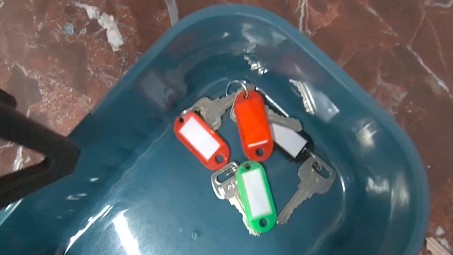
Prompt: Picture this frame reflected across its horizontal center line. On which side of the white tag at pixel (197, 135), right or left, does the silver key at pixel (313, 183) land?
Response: right

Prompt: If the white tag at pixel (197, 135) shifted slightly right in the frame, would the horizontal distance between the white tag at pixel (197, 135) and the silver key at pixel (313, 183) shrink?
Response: yes

